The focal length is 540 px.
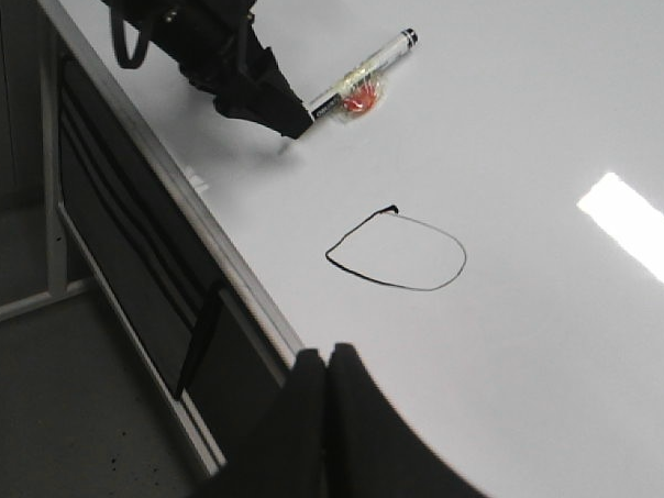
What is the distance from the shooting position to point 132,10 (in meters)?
0.332

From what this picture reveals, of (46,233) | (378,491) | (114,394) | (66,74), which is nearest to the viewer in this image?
(378,491)

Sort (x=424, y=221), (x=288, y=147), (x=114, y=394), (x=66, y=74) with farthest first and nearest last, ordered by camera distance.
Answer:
(x=114, y=394), (x=66, y=74), (x=288, y=147), (x=424, y=221)

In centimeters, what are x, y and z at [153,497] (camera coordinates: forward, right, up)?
(109.3, -35.7, -49.6)

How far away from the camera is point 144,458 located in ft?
3.708

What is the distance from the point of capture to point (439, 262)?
1.343 ft

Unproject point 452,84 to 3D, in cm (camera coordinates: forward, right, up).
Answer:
(44.0, 9.8, 13.5)

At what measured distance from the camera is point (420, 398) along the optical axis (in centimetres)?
39.0

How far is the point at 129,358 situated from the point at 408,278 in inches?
39.03

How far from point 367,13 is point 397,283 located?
244mm

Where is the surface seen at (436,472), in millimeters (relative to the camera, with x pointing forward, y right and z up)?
(71, 14, -29)

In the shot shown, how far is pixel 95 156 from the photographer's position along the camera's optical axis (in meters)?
0.724

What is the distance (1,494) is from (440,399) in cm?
104.5

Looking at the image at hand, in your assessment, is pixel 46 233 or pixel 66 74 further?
pixel 46 233

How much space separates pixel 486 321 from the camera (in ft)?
1.282

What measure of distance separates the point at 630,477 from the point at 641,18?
331mm

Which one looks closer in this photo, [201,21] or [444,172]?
[201,21]

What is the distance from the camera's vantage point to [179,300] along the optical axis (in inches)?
25.51

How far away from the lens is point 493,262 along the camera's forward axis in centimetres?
39.9

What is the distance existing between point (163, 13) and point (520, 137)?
0.883 ft

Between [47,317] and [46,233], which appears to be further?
[47,317]

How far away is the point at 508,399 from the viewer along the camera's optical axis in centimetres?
37.5

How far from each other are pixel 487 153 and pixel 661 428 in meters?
0.220
